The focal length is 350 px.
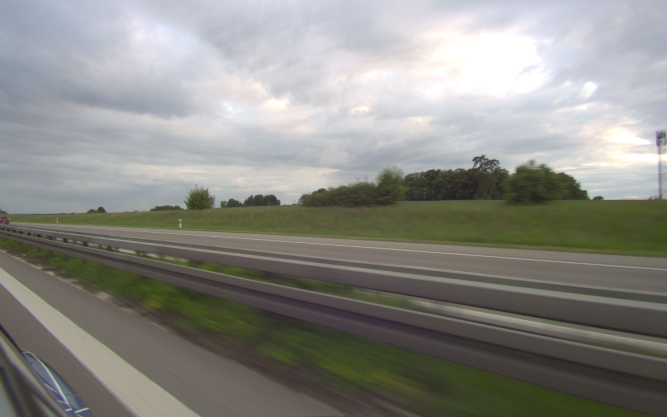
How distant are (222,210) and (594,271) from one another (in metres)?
46.9

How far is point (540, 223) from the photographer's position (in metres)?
21.0

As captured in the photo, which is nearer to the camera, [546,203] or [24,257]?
[24,257]

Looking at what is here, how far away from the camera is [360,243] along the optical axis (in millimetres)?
19533

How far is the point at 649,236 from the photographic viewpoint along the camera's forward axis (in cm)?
1647

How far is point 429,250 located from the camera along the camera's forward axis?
51.6ft

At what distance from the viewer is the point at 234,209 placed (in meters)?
48.5

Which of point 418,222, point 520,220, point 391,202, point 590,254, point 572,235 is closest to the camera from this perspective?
point 590,254

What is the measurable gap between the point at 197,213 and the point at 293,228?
81.2 feet

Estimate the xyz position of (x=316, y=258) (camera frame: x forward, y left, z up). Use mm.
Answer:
(13653, 472, -1934)

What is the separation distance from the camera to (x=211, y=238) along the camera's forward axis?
2479cm

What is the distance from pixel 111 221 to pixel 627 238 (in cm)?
7039

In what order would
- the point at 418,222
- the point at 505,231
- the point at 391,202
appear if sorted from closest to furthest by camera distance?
the point at 505,231, the point at 418,222, the point at 391,202

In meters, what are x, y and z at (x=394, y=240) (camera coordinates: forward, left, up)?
(20.11, -3.86, -1.87)

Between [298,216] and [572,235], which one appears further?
[298,216]

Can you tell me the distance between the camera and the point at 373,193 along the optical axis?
3628 cm

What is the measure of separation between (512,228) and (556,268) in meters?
11.6

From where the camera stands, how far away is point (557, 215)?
21.1 meters

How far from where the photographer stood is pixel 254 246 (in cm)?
1882

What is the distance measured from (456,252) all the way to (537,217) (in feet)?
35.9

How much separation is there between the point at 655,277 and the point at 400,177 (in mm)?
26355

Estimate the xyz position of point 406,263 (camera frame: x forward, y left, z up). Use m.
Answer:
(11.88, -2.68, -1.86)

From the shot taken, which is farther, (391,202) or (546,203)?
(391,202)
